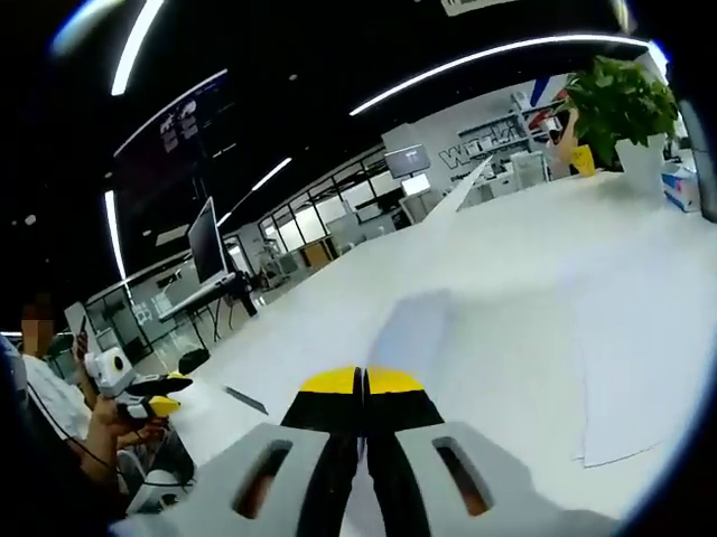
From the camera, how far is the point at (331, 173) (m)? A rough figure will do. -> 5.2 m
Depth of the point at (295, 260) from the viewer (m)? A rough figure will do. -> 5.3 m
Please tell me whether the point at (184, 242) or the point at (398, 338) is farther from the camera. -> The point at (184, 242)
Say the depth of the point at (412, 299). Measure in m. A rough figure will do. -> 0.4 m
